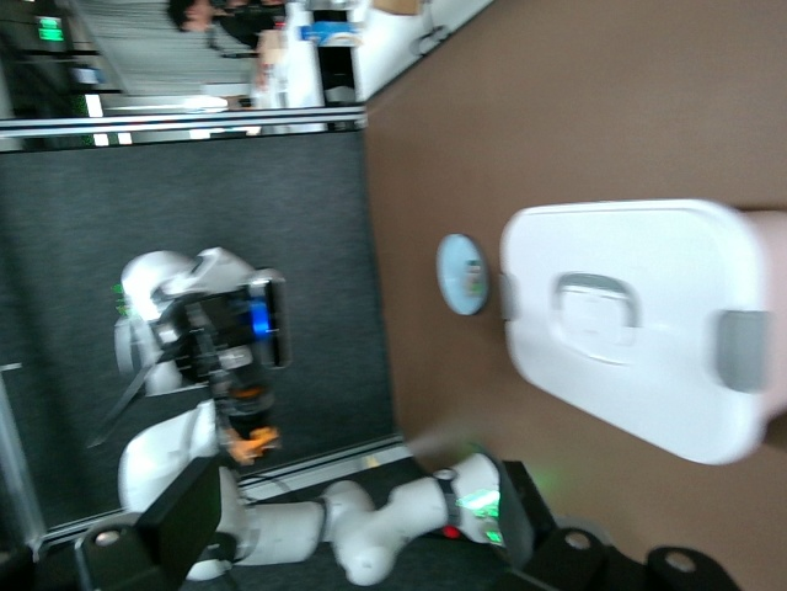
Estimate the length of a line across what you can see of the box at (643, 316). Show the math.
Physical size ~ 24.0 cm
Edges: (643, 201), (643, 440)
Size in the image = 440 - 201 = 239 px
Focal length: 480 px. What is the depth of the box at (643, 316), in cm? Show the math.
Distance = focal length * physical size / size in the image = 480 * 24.0 / 239 = 48.2 cm
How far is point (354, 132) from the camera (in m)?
1.634
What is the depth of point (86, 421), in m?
1.502
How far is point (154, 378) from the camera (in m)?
0.546
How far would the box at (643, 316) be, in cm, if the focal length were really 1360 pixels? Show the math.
Distance = focal length * physical size / size in the image = 1360 * 24.0 / 239 = 136.6 cm
